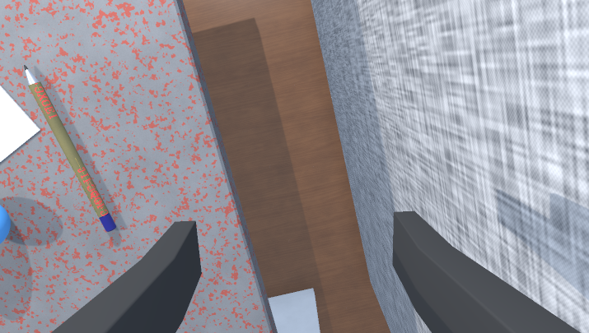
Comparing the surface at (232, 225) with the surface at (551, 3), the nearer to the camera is the surface at (551, 3).
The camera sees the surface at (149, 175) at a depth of 35 centimeters.
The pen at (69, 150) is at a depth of 33 centimeters.
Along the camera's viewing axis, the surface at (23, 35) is 32 centimeters out.
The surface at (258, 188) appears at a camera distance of 104 centimeters.
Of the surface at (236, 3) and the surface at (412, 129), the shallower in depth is the surface at (412, 129).
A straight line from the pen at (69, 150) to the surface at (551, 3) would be 33 centimeters long.
